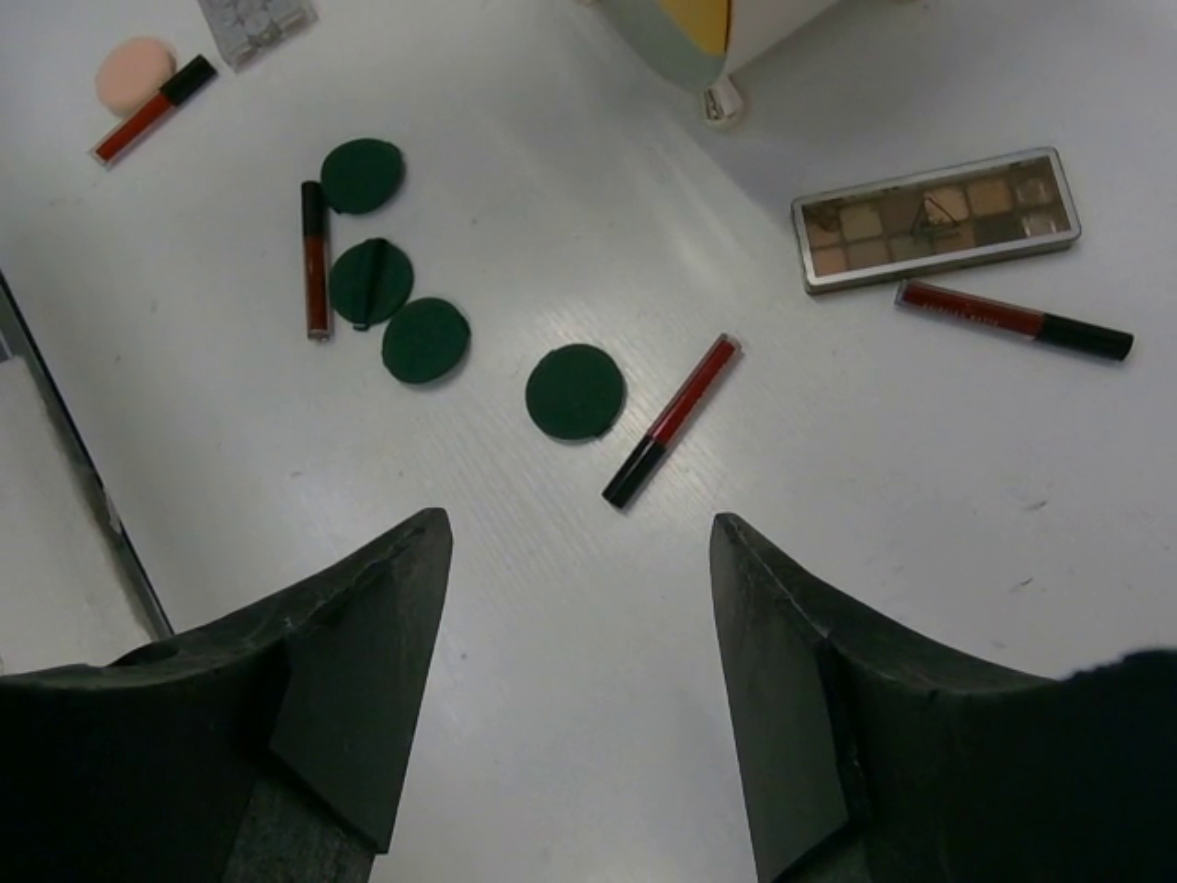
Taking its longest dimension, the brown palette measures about 133 millimeters.
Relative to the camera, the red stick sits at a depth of 363 millimeters.
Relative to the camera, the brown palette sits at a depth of 362 millimeters.
